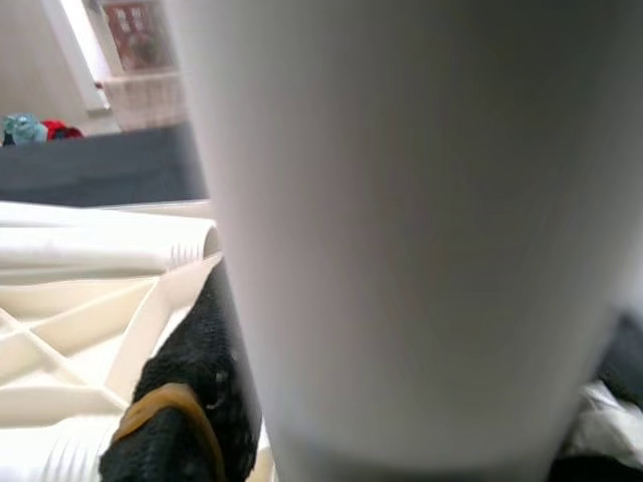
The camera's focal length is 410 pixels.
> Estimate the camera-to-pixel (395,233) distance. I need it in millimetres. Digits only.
48
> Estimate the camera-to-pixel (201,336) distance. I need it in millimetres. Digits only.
66
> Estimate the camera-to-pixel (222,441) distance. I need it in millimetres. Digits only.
63
